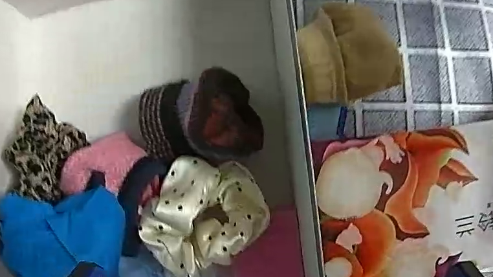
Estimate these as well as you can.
Prompt: Considering the location of the blue cloth seen at <45, 241>, what displacement along the camera's left/right, up/down and forward/back would the cream dotted scrunchie seen at <207, 211> need to reach it?
[1] right 0.083 m, down 0.012 m, back 0.049 m
[2] left 0.083 m, down 0.012 m, back 0.049 m
Response: 2

Prompt: Hey, can you tell me if the cream dotted scrunchie is wider than 0.15 m?
[1] Yes
[2] No
Response: 2

